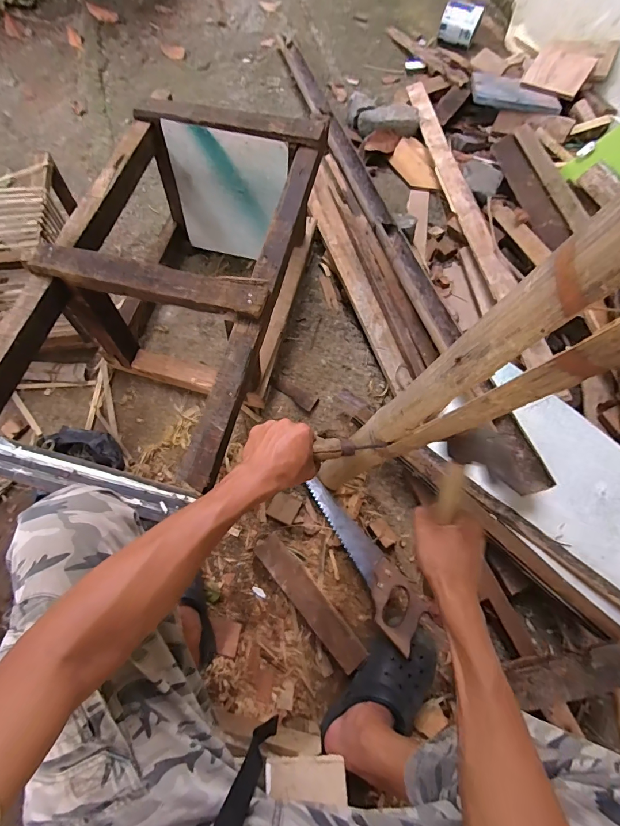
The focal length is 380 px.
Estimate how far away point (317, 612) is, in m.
0.744
